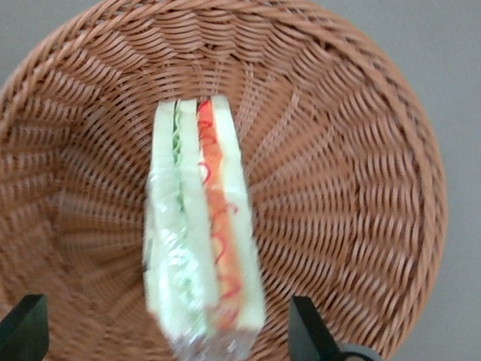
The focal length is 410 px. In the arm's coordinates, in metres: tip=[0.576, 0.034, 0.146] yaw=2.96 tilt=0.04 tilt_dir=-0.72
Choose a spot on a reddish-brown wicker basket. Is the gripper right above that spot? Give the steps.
Reddish-brown wicker basket: pixel (335, 176)
Going straight down, the gripper lands at: (176, 278)
Error right in the image ≈ 0.102 m
Error up in the image ≈ 0.029 m
Image right, in the arm's axes = (cos(yaw), sin(yaw)) = (cos(2.96), sin(2.96)) = (-0.984, 0.181)
Image up, in the arm's axes = (-sin(yaw), cos(yaw)) = (-0.181, -0.984)
Move = error right * image right + error up * image up = 0.102 * (-0.984, 0.181) + 0.029 * (-0.181, -0.984) = (-0.106, -0.010) m
New position = tip + move = (0.576, 0.034) + (-0.106, -0.010) = (0.470, 0.024) m
Length of the move = sqrt((-0.106)^2 + (-0.010)^2) = 0.106 m
Lined up (within 0.02 m)? 0.106 >= 0.02, so no
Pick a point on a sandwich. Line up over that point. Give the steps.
Sandwich: pixel (201, 233)
Going straight down, the gripper lands at: (176, 278)
Error right in the image ≈ 0.011 m
Error up in the image ≈ 0.016 m
Image right, in the arm's axes = (cos(yaw), sin(yaw)) = (cos(2.96), sin(2.96)) = (-0.984, 0.181)
Image up, in the arm's axes = (-sin(yaw), cos(yaw)) = (-0.181, -0.984)
Move = error right * image right + error up * image up = 0.011 * (-0.984, 0.181) + 0.016 * (-0.181, -0.984) = (-0.014, -0.014) m
New position = tip + move = (0.576, 0.034) + (-0.014, -0.014) = (0.562, 0.020) m
Length of the move = sqrt((-0.014)^2 + (-0.014)^2) = 0.01980 m
Lined up to begin with (within 0.02 m)? 0.01980 < 0.02, so yes
